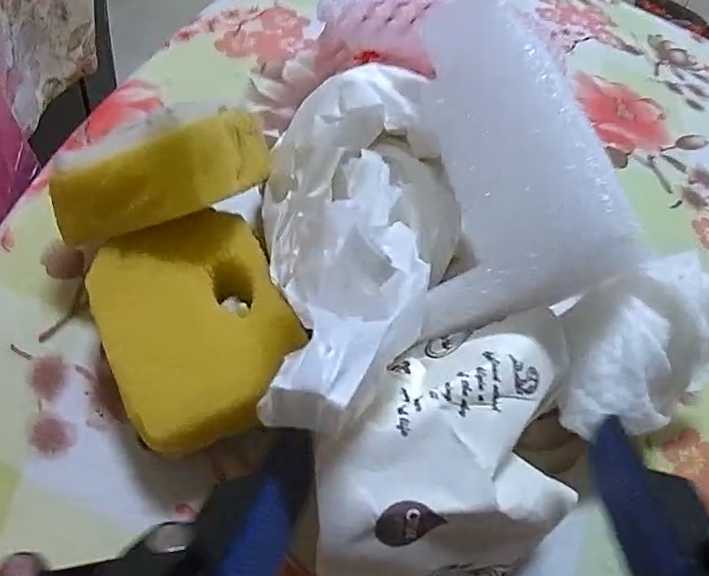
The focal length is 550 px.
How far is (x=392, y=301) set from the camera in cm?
10.6

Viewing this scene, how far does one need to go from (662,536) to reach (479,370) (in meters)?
0.06

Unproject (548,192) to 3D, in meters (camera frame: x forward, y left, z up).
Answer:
(0.119, -0.044, 0.022)

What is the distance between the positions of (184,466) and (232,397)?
37mm

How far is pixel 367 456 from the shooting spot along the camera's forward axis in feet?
0.36

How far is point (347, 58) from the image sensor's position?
0.20 m

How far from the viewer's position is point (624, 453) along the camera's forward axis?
93mm

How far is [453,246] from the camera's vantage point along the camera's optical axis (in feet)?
0.44

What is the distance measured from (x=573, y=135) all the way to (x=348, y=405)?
0.271 feet

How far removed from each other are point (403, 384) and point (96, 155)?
10.9cm

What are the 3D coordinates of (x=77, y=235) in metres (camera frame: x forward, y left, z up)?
(0.157, 0.087, 0.016)

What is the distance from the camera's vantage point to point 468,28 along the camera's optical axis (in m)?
0.13

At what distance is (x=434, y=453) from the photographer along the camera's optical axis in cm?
11.0

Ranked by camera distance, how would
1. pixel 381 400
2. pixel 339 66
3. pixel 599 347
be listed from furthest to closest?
pixel 339 66
pixel 599 347
pixel 381 400

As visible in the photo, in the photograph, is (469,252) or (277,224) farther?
(277,224)

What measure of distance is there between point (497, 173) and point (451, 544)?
0.09m

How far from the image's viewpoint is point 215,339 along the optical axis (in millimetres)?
142

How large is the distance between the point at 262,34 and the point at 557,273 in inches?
8.93

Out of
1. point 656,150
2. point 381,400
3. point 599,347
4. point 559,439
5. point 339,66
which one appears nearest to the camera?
point 381,400

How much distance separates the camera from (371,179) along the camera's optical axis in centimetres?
13.3

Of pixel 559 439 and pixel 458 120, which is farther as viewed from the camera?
pixel 559 439

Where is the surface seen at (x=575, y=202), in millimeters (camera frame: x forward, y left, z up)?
(117, -50, 20)

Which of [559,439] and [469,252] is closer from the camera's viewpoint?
[469,252]
